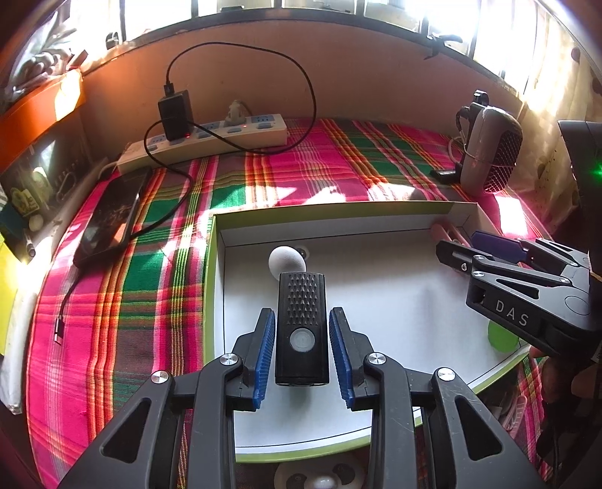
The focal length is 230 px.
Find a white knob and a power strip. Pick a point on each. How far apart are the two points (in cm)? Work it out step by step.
White knob: at (285, 258), depth ≈ 14.2 cm
Power strip: at (260, 131), depth ≈ 26.8 cm
Offset in the image plane ≈ 16.9 cm
Depth offset = 26.8 − 14.2 = 12.6 cm
Straight-line distance = √(offset in the image plane² + depth offset²) = √(16.9² + 12.6²) = 21.1 cm
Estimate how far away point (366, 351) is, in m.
0.085
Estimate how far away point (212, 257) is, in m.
0.133
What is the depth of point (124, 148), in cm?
32.4
